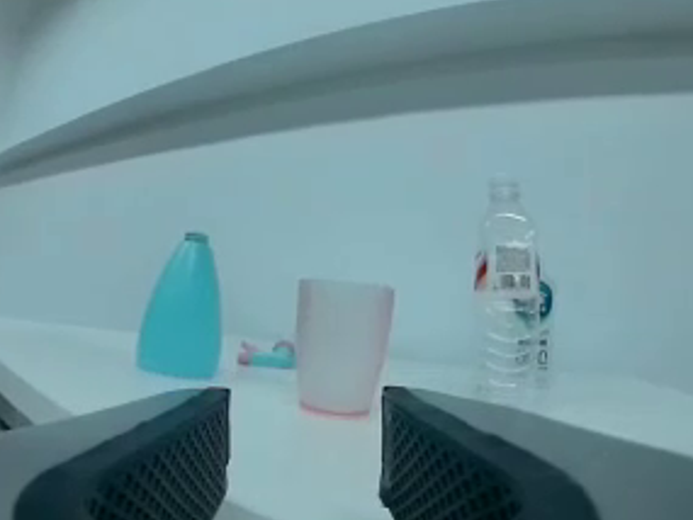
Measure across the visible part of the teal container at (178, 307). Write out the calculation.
Physical span: about 6.9 cm
Opposite edges: (147, 306), (220, 306)
Span in the image = 220 - 147 = 73 px
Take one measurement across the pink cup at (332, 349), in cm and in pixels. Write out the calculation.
Physical span: about 6.8 cm
Opposite edges: (297, 349), (387, 349)
Span in the image = 387 - 297 = 90 px
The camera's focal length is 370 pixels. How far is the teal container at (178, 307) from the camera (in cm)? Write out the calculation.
Distance = focal length * physical span / span in the image = 370 * 6.9 / 73 = 35.0 cm
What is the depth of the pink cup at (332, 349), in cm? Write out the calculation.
Distance = focal length * physical span / span in the image = 370 * 6.8 / 90 = 28.0 cm
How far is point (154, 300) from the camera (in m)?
0.328
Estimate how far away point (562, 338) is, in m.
0.566
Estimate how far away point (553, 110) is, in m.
0.689
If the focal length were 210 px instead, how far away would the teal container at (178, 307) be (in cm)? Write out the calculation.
Distance = focal length * physical span / span in the image = 210 * 6.9 / 73 = 19.8 cm
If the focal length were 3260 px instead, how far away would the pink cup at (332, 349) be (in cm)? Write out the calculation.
Distance = focal length * physical span / span in the image = 3260 * 6.8 / 90 = 246.3 cm
